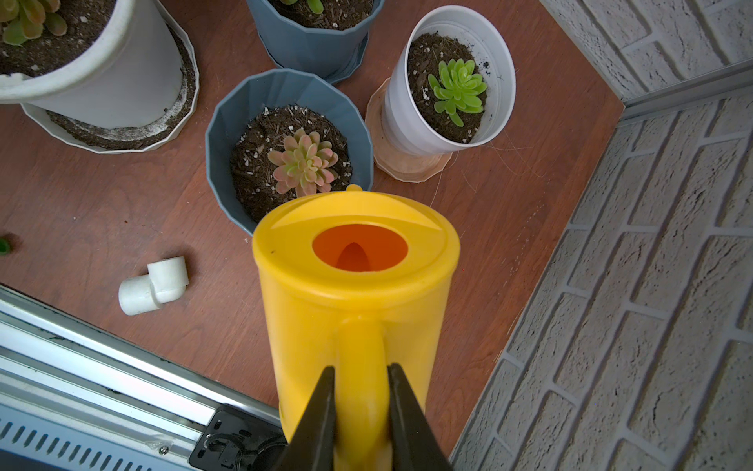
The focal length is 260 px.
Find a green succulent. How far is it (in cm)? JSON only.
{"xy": [464, 84], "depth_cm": 26.9}
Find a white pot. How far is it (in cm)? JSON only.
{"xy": [456, 22], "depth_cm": 27.8}
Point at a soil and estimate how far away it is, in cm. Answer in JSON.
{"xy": [275, 123], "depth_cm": 26.0}
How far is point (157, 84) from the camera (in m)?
0.26
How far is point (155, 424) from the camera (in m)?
0.31
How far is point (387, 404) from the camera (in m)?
0.06
